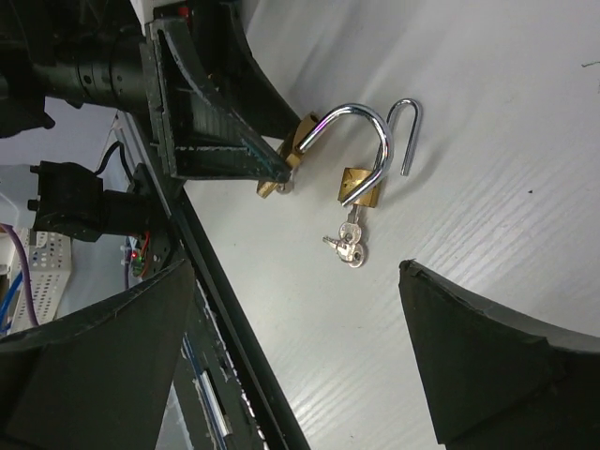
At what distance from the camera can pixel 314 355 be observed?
0.959 ft

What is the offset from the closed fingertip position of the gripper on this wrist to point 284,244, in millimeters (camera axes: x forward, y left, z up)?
(182, 12, 1)

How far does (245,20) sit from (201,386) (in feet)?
1.359

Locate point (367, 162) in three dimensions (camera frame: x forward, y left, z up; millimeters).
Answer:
(274, -51, 48)

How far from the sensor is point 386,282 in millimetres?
252

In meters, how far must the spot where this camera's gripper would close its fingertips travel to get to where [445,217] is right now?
0.123

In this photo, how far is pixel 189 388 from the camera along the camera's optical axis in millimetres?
412

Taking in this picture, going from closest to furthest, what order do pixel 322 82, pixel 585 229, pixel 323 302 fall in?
pixel 585 229 < pixel 323 302 < pixel 322 82

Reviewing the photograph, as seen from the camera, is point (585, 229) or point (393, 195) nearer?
point (585, 229)

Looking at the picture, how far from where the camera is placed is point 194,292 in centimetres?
43.1

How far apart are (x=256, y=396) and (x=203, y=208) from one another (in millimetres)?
219

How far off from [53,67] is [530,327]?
31.3 cm

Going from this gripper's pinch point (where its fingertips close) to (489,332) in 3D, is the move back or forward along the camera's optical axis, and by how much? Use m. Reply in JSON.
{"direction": "back", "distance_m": 0.069}

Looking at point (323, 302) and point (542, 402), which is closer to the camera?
point (542, 402)

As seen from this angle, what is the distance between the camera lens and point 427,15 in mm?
250

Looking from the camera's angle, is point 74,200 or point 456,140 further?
point 74,200

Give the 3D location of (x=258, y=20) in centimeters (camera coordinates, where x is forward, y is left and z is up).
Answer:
(39.9, 4.6, 22.6)

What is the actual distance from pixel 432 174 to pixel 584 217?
85 mm

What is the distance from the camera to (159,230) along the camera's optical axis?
1.637 ft

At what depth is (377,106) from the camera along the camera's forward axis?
27.3cm

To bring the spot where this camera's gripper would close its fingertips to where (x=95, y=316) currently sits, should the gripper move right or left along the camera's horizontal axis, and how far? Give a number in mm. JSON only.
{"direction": "left", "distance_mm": 48}

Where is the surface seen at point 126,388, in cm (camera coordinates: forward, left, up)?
(9.1, 4.4, -4.1)

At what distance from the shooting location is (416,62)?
253 millimetres

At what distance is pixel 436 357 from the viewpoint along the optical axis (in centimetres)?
11.1

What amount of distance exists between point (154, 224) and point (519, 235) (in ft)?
1.479

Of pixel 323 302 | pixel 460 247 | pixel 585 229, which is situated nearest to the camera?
pixel 585 229

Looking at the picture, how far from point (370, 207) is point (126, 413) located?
0.205 m
